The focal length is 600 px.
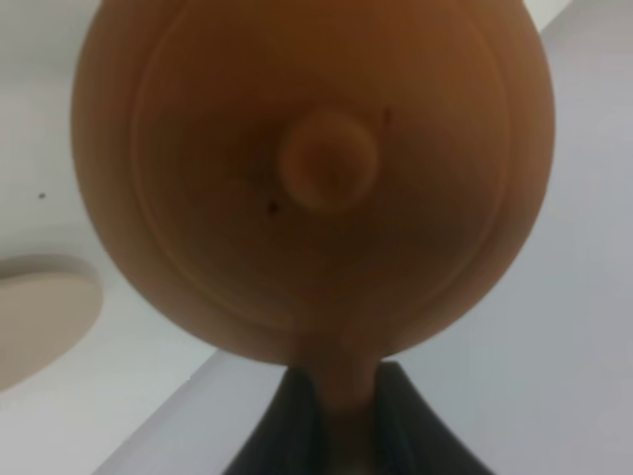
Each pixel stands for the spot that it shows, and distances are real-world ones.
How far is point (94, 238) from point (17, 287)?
38 millimetres

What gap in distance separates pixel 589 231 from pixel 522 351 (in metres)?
0.115

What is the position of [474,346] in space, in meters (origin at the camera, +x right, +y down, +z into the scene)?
(0.136, 0.095, 0.531)

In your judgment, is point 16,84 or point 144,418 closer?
point 16,84

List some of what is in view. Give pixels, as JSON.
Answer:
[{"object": "brown teapot", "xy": [313, 169]}]

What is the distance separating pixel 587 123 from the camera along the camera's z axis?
485mm

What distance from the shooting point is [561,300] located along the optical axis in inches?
19.75

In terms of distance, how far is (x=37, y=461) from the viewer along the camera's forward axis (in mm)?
496

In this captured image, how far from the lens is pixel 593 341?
1.629 feet

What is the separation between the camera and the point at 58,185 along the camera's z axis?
23.0 centimetres

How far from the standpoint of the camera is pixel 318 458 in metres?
0.103

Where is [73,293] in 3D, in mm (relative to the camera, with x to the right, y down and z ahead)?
(-121, 27, 301)

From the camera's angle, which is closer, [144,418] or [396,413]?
[396,413]

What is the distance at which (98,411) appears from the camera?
485 mm

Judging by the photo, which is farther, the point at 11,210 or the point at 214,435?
the point at 214,435

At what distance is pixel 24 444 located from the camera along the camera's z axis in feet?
1.452

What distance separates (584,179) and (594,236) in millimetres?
46

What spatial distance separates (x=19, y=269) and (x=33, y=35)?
0.125 m
